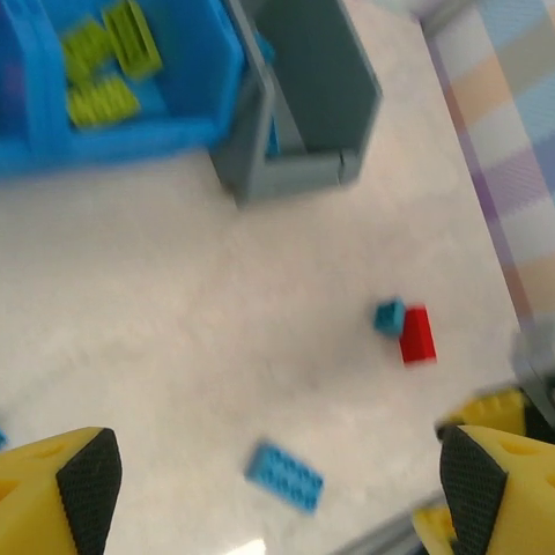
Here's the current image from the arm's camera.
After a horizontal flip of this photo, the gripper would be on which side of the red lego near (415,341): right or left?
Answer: right
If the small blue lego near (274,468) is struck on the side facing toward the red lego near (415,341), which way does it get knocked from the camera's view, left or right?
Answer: left
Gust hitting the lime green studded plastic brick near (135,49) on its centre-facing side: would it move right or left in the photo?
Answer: left
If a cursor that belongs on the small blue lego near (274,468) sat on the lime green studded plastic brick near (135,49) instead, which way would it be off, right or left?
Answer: left
